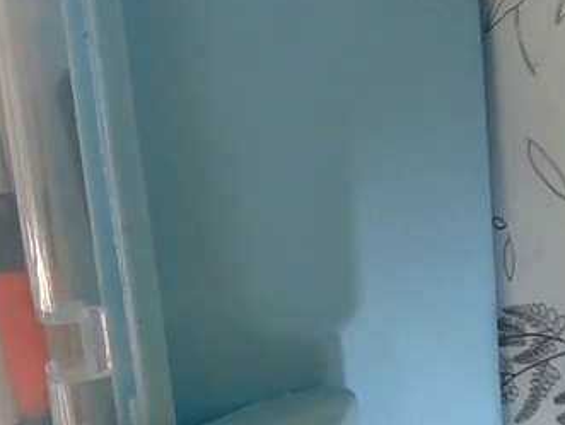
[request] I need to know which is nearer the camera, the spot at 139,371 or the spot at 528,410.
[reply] It's the spot at 139,371.
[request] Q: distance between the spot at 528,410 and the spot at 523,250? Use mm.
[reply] 31 mm or so.
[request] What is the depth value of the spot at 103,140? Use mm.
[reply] Estimated at 86 mm.
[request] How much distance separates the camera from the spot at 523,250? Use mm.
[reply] That's 120 mm.
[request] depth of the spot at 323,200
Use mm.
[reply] 107 mm from the camera.
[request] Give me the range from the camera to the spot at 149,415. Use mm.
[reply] The depth is 90 mm.
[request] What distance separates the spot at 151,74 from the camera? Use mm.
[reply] Depth: 92 mm.
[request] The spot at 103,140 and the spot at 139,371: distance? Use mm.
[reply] My estimate is 31 mm.
